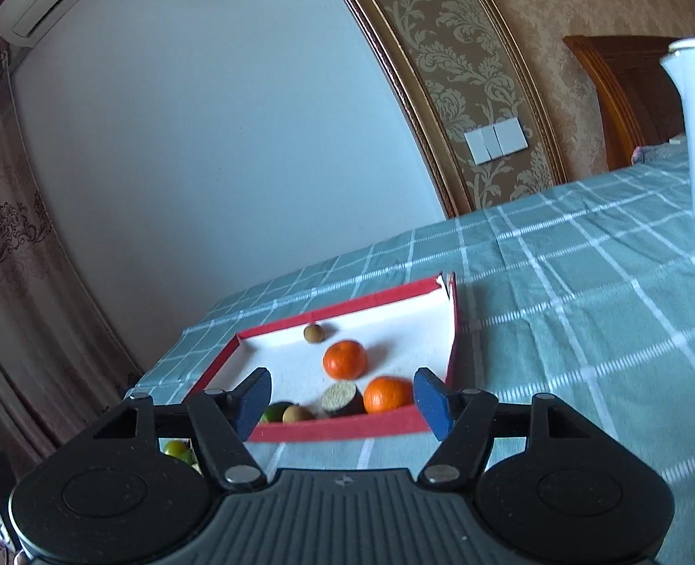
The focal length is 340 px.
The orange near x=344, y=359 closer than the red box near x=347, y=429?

no

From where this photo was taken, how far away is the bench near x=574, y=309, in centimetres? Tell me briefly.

Close to 26.8 centimetres.

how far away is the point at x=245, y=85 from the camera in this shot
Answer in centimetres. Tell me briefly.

80.9 centimetres or so.

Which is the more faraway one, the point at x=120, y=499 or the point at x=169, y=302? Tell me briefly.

Looks like the point at x=169, y=302.

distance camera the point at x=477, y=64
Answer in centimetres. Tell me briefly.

Looks like 71.9 centimetres.

